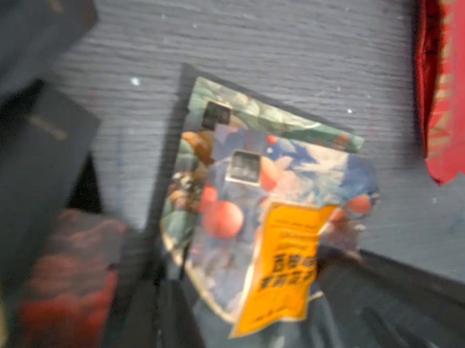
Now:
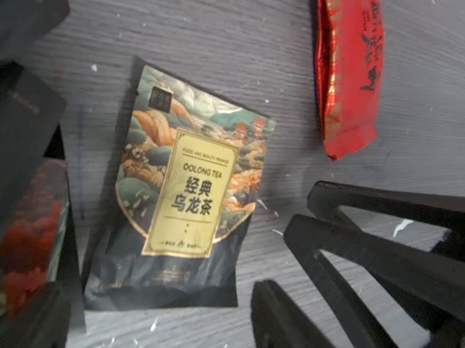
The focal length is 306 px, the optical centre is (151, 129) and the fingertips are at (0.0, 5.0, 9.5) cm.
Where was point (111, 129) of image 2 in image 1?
[156, 153]
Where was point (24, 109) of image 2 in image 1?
[47, 136]
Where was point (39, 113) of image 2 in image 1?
[65, 139]
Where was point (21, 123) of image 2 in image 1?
[42, 153]
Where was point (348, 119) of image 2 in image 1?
[460, 131]
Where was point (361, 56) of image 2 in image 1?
out of view
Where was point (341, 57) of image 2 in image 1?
[453, 52]
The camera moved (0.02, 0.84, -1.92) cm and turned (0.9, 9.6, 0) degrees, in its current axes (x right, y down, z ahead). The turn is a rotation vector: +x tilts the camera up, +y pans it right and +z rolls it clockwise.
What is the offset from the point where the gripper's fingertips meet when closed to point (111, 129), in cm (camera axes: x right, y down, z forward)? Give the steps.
Same point in image 1: (156, 153)
Lens distortion: small
With the camera's turn undone = (156, 153) rotated by (-0.9, -9.6, 0) degrees = (104, 158)
Disparity in y = 158 - 129 = 29 px
Pixels from centre = 158 - 129 = 29 px
Depth = (focal length · move down - pixels from centre · move ahead) / disparity = (306 · 0.84 - 29 · (-1.92)) / 29 = (257.04 - (-55.68)) / 29 = 312.72 / 29 = 10.8 cm
Right of the camera = (x - centre x) · depth / focal length = (111 - 151) · 10.8 / 306 = -1.4 cm
Down from the camera = (y - centre y) · depth / focal length = (129 - 129) · 10.8 / 306 = 0.0 cm
From the fingertips = (right, down, depth) - fingertips = (-1.4, 0.0, 10.8) - (0.0, 5.0, 9.5) = (-1.4, -5.0, 1.3) cm
Is that point where the fingertips would close? no
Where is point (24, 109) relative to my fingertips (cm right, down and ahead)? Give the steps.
Same point in image 1: (47, 136)
Lens distortion: small
With the camera's turn undone = (47, 136) rotated by (-0.9, -9.6, 0) degrees = (-14, 142)
Disparity in x = -14 - 24 = -38 px
Pixels from centre = -14 - 151 = -165 px
Depth = (focal length · move right - pixels from centre · move ahead) / disparity = (306 · 0.02 - (-165) · (-1.92)) / (-38) = (6.12 - 316.8) / (-38) = -310.68 / (-38) = 8.2 cm
Right of the camera = (x - centre x) · depth / focal length = (24 - 151) · 8.2 / 306 = -3.4 cm
Down from the camera = (y - centre y) · depth / focal length = (109 - 129) · 8.2 / 306 = -0.5 cm
From the fingertips = (right, down, depth) - fingertips = (-3.4, -0.5, 8.2) - (0.0, 5.0, 9.5) = (-3.4, -5.5, -1.3) cm
Is that point where the fingertips would close? no
